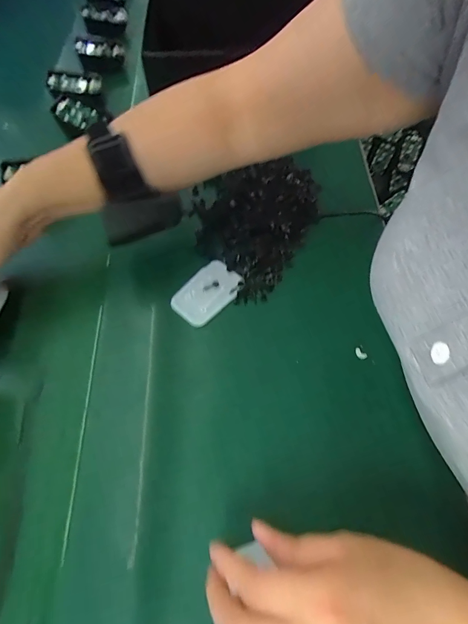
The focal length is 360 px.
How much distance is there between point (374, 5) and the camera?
0.199m

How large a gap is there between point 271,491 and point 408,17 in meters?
0.334

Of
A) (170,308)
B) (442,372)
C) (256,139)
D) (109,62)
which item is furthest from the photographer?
(109,62)

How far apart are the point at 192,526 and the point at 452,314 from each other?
0.244 metres

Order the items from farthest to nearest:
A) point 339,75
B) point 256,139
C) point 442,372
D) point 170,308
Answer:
point 170,308 > point 256,139 > point 339,75 > point 442,372

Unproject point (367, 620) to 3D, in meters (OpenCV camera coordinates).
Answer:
(0.064, 0.147, 0.170)

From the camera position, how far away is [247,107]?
0.942 feet

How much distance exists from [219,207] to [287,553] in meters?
0.320

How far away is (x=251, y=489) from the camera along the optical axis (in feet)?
0.987

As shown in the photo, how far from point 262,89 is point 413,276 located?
187 mm

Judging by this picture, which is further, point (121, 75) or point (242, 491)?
point (121, 75)

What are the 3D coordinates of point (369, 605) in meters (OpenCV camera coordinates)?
(0.065, 0.141, 0.171)

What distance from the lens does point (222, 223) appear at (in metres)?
0.383

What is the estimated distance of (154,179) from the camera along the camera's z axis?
31.3 cm

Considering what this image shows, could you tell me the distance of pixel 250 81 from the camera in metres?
0.279

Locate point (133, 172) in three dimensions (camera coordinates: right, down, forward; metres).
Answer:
(-0.086, -0.119, 0.303)

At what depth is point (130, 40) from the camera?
593 millimetres

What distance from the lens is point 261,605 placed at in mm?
185

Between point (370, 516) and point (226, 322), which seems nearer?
point (370, 516)

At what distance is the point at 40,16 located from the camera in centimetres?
81.4

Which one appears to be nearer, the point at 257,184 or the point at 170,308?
the point at 170,308

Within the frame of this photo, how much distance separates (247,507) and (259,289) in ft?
0.638

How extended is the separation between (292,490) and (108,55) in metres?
0.602
